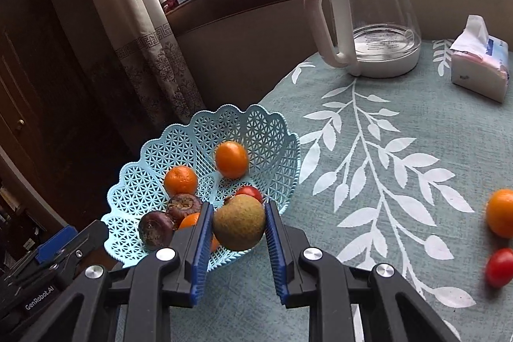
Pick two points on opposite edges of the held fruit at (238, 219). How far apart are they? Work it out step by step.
True size ≈ 2.9 cm
Edges: (234, 251), (243, 194)
Apparent size = sqrt((243 - 234)^2 + (251 - 194)^2) = 58 px
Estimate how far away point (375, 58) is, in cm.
29.8
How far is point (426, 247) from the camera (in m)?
0.131
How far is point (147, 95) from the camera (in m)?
1.004
